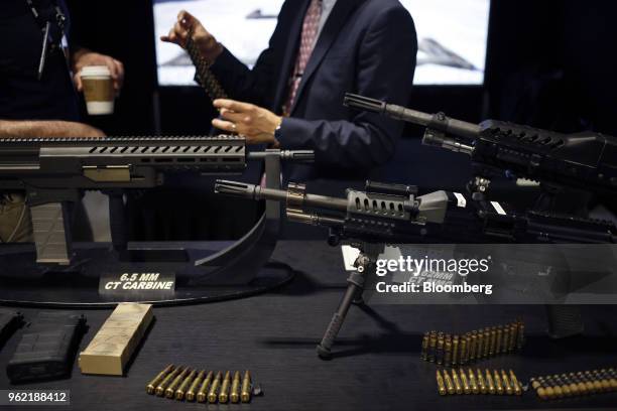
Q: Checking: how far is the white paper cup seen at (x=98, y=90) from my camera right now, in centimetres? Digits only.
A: 216.5
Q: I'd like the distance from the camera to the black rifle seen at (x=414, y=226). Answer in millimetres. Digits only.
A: 1628
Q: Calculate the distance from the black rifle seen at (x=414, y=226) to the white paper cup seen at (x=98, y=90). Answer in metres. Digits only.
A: 0.925
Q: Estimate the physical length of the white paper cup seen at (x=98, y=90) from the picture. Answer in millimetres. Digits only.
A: 117
